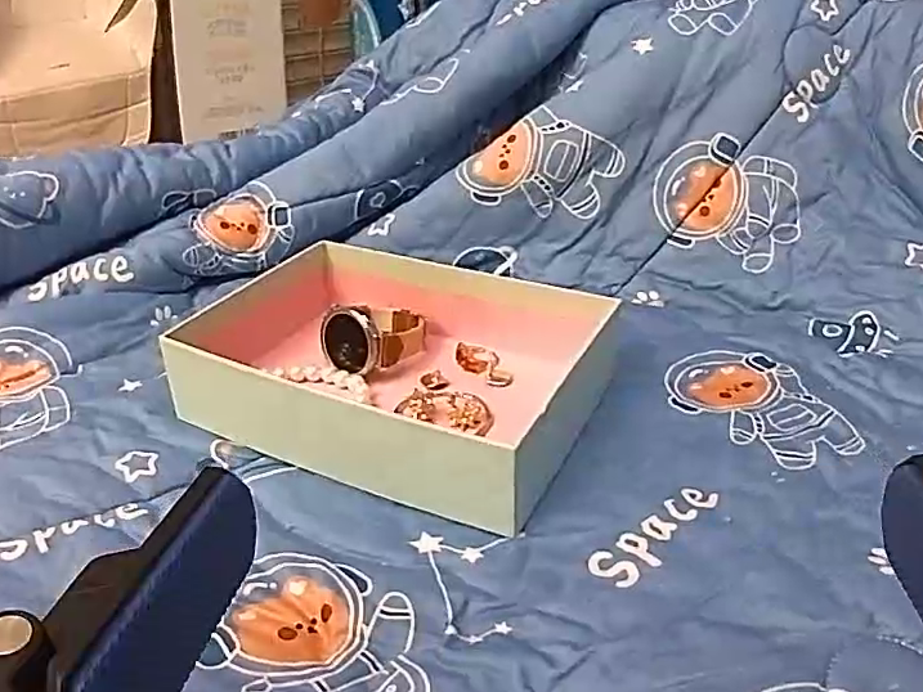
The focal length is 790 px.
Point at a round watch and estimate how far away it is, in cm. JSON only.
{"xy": [361, 341], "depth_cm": 41.6}
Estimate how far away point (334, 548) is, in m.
0.299
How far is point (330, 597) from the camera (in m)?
0.271
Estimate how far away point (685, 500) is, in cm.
34.0
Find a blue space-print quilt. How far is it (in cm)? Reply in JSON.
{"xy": [717, 672], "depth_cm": 25.0}
